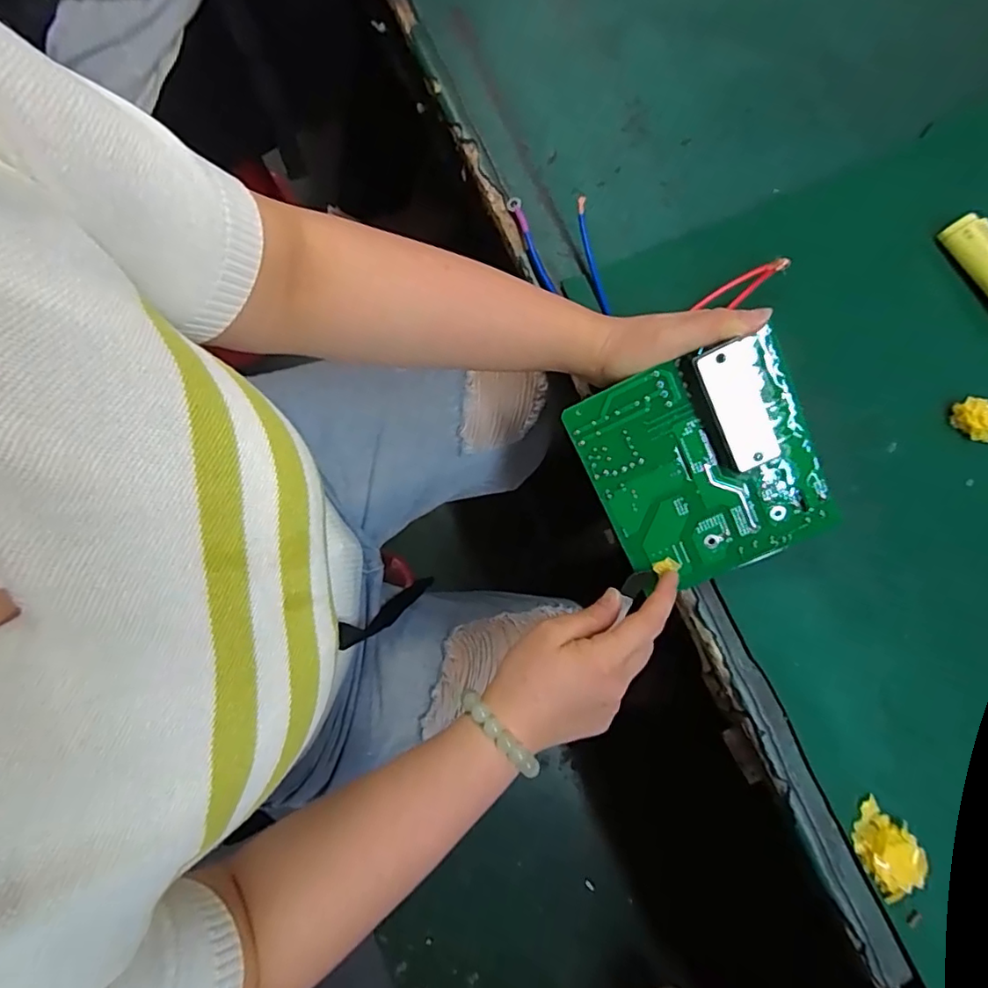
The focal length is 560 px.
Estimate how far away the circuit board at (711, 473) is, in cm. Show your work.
Endpoints: (601, 505), (805, 426)
Real size ≈ 14.5 cm
Apparent size = √((805 − 601)² + (505 − 426)²) = 219 px
Distance from the camera = focal length × real size ÷ apparent size = 560 × 14.5 ÷ 219 = 37.1 cm
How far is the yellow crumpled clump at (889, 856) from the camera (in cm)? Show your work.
Endpoints: (862, 800), (921, 890)
Real size ≈ 7.2 cm
Apparent size = √((921 − 862)² + (890 − 800)²) = 108 px
Distance from the camera = focal length × real size ÷ apparent size = 560 × 7.2 ÷ 108 = 37.3 cm
